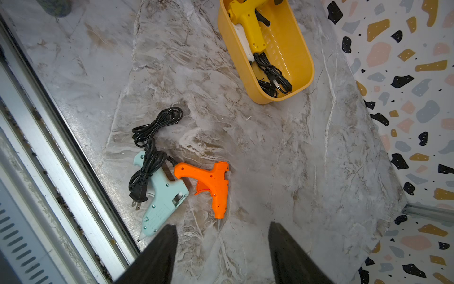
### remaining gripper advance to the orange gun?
About 17.9 centimetres, forward only.

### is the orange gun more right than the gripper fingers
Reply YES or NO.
NO

